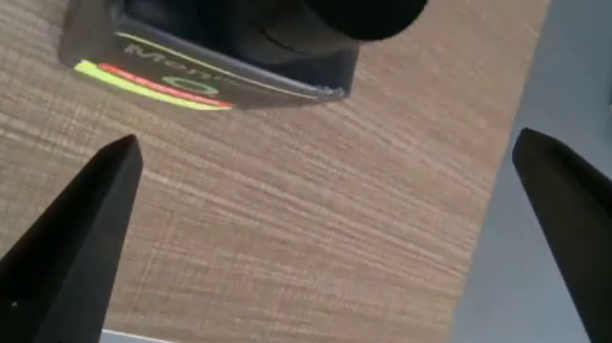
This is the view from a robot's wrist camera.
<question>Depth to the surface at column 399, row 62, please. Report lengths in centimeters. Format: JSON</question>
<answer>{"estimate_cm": 25.4}</answer>
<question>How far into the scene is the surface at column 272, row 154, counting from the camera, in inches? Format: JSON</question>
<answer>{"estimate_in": 8.6}</answer>
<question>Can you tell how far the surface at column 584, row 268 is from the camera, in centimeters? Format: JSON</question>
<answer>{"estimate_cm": 9.6}</answer>
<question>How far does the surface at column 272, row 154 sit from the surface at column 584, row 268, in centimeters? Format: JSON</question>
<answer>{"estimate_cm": 14.5}</answer>
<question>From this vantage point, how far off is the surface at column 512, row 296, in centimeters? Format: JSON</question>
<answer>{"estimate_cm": 150.1}</answer>
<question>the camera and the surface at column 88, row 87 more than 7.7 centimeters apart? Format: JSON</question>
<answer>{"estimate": true}</answer>
